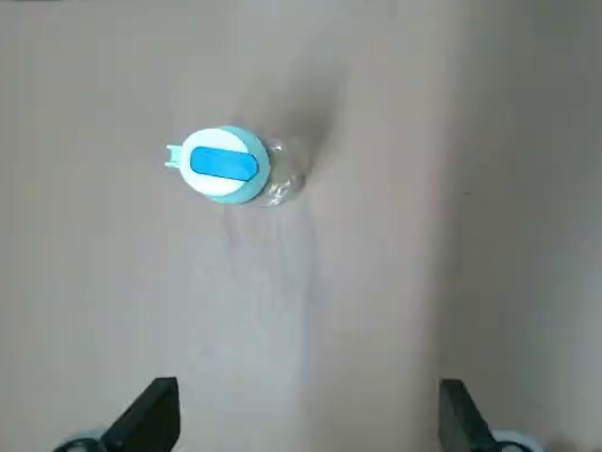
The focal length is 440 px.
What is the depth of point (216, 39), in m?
0.529
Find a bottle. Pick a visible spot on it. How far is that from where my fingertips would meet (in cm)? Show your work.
Where the fingertips would meet: pixel (312, 386), depth: about 15.6 cm
Bottle: pixel (228, 163), depth: about 34.5 cm
Ahead = object depth - fingertip depth = 34.5 - 15.6 = 18.9 cm
Right of the fingertips: about -7.5 cm
Down from the fingertips: about -11.3 cm
Distance = sqrt(ahead^2 + right^2 + down^2) = sqrt(18.9^2 + (-7.5)^2 + (-11.3)^2) = 23.3 cm
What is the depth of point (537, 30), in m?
0.500
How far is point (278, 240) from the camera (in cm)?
55.0
